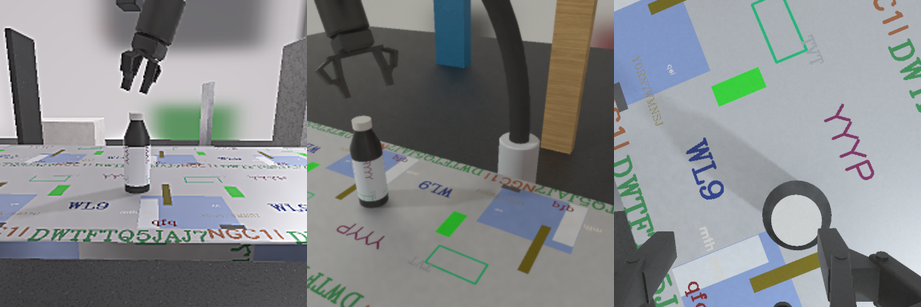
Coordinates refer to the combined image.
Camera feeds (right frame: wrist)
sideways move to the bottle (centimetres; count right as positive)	+2.5
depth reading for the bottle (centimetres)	17.8
